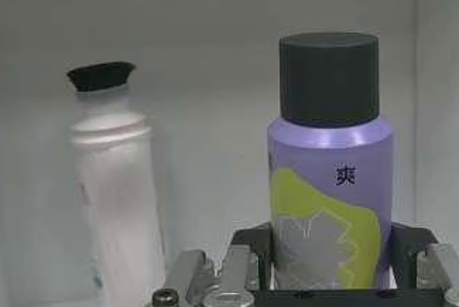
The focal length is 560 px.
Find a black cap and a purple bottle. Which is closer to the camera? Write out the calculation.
Black cap: at (98, 77), depth ≈ 26.6 cm
Purple bottle: at (331, 140), depth ≈ 16.7 cm
Comparison: 16.7 < 26.6
Closer to the camera: purple bottle
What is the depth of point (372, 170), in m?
0.172
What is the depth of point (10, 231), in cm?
32.6
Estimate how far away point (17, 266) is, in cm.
33.1
